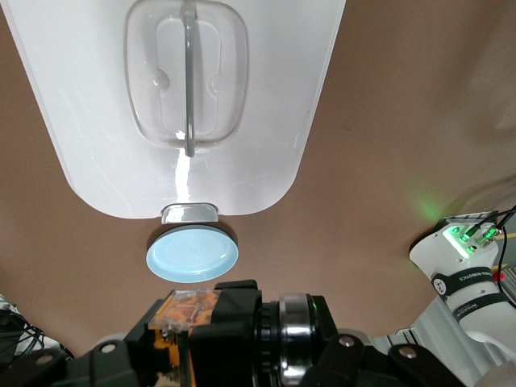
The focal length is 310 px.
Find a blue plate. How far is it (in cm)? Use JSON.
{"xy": [190, 254], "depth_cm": 65.0}
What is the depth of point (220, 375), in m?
0.11
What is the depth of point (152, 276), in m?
0.69
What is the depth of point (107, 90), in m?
0.25
